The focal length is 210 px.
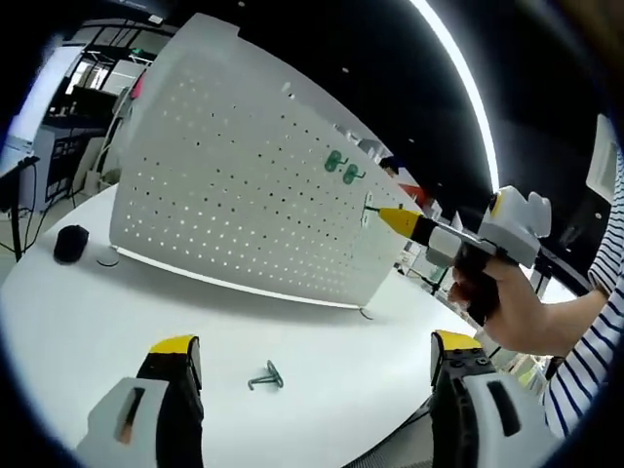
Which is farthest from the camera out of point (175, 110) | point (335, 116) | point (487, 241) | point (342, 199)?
point (335, 116)

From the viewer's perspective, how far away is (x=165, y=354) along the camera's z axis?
2.58 inches

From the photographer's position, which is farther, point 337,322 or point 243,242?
point 337,322

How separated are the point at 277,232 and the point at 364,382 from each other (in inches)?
13.03

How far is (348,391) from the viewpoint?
0.889 feet

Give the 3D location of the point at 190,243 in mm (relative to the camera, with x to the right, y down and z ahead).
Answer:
(-217, 5, 319)

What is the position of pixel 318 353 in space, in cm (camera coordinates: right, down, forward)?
(0.8, 20.7, 33.9)

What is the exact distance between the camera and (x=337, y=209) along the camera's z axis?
0.43m

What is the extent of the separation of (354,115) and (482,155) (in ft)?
7.09

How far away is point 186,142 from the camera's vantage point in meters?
0.25

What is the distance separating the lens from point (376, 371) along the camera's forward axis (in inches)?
13.79

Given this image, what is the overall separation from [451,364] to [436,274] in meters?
2.25

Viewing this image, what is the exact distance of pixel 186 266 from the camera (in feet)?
1.09

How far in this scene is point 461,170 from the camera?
277.4 centimetres

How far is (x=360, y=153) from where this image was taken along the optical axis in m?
0.40

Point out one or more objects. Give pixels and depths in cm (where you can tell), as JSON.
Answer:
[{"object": "spare grey-green hook", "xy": [270, 378], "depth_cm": 23.3}, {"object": "white tabletop", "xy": [87, 312]}]

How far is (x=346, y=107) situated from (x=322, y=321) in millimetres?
3312

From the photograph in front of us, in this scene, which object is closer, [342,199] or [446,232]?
[446,232]
